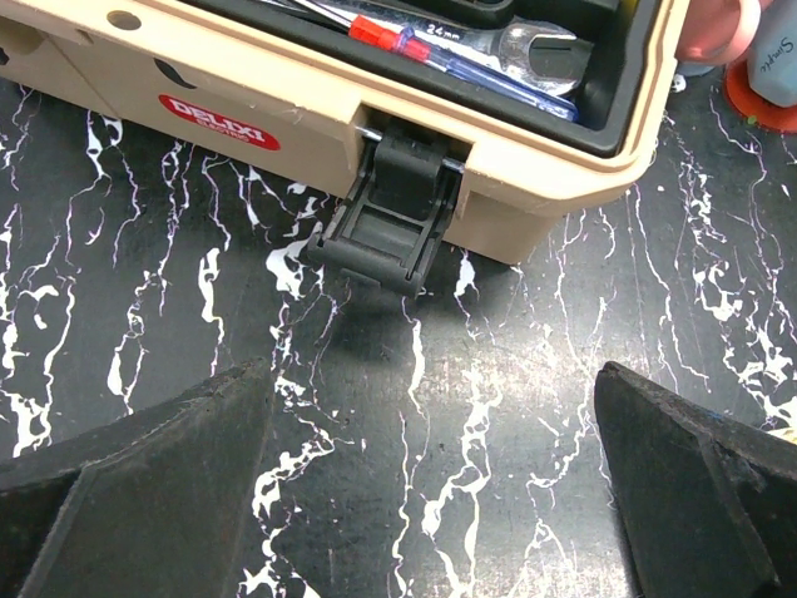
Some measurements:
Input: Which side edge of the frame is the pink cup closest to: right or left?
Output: Right
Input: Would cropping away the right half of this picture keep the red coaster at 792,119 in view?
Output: No
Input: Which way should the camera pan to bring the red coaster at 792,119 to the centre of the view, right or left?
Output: Right
